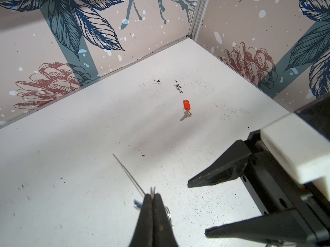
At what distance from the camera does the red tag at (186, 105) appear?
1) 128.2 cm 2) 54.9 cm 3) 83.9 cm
2)
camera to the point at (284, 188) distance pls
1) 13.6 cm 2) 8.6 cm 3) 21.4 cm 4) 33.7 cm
1)
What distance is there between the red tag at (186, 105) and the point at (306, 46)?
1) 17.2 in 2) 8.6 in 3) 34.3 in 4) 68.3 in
1)
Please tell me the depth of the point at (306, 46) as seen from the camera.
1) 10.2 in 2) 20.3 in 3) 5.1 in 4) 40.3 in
2)
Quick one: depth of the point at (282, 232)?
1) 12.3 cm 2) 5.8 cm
1)
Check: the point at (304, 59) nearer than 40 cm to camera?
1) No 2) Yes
1)
